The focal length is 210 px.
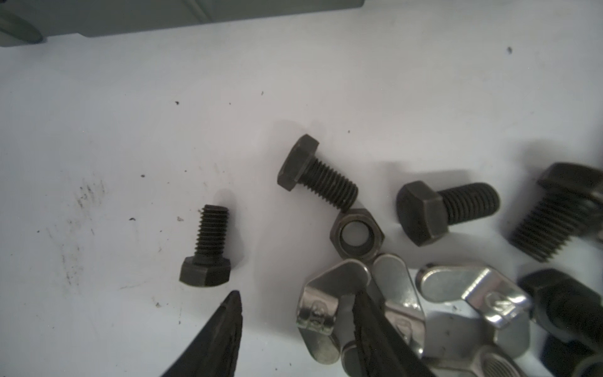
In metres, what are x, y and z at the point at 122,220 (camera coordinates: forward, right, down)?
(0.125, -0.104, 0.020)

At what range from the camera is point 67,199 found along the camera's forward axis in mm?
132

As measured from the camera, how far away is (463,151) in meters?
0.09

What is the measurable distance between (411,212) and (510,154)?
0.05 metres

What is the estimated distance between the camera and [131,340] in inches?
4.95

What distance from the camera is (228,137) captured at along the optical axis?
0.366 feet

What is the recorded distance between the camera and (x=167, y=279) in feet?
0.40

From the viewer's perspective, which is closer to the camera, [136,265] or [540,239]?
[540,239]

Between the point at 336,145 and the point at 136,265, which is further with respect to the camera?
the point at 136,265

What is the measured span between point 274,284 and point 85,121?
14.5 cm

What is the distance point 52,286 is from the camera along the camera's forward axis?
0.444 ft

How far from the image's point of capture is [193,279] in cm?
9.4

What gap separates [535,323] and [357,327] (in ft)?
0.23

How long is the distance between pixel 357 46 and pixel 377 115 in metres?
0.03

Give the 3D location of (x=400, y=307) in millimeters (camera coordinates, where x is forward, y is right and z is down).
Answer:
(90, 44, 49)

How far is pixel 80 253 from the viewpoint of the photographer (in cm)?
13.1
